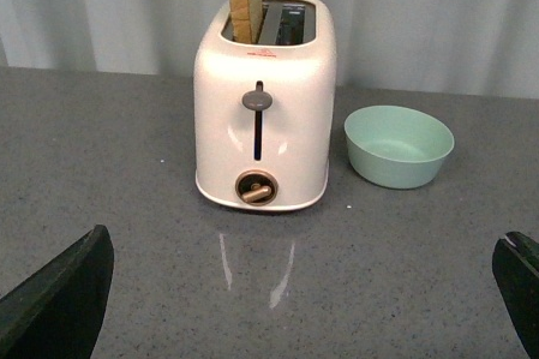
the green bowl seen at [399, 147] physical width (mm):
114
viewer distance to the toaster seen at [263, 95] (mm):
382
